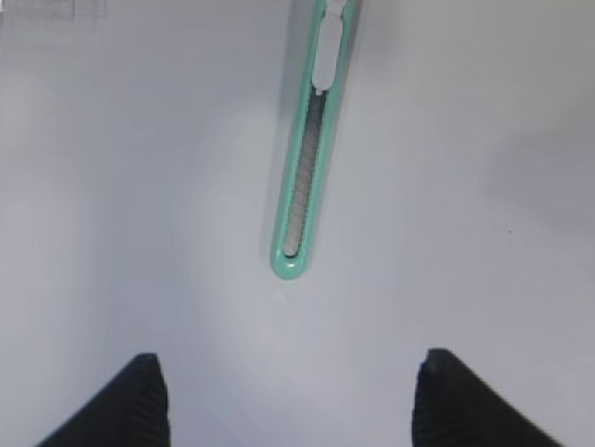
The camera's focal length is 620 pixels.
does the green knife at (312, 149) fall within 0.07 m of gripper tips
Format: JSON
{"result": false}
